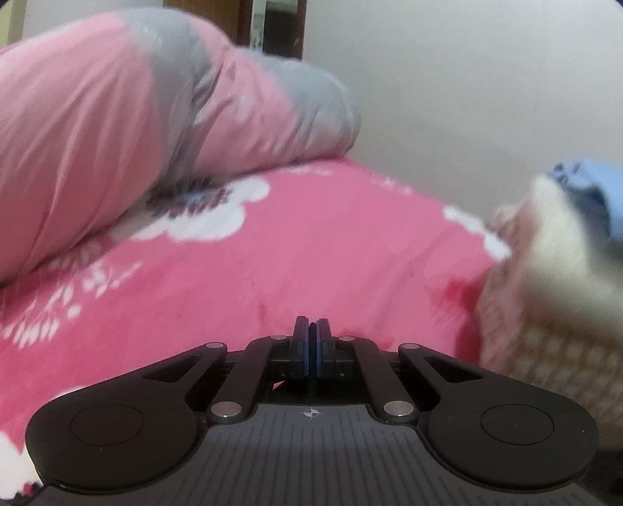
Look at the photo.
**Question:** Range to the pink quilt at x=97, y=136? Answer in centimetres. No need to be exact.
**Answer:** ~19cm

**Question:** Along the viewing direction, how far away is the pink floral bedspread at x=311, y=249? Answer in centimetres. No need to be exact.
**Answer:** ~27cm

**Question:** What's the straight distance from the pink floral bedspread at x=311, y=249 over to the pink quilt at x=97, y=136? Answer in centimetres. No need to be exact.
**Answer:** ~23cm

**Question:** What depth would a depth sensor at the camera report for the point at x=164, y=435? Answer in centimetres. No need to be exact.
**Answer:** ~5cm

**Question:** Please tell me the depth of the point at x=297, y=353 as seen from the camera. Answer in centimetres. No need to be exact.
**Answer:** ~10cm

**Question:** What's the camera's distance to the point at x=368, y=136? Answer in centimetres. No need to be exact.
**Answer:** ~129cm

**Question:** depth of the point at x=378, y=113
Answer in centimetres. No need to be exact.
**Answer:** ~120cm

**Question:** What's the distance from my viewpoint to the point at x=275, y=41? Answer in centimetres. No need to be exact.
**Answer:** ~164cm

